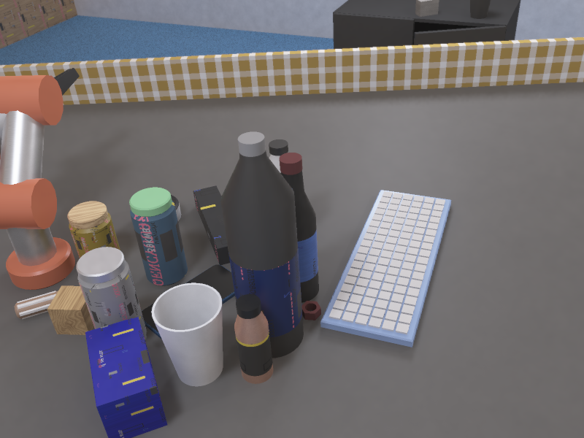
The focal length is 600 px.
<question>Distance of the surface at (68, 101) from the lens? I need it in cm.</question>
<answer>Approximately 155.5 cm</answer>
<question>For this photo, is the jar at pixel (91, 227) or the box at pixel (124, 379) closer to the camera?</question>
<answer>The box</answer>
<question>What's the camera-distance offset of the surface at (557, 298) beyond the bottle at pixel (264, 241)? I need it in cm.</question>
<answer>Approximately 17.4 cm</answer>
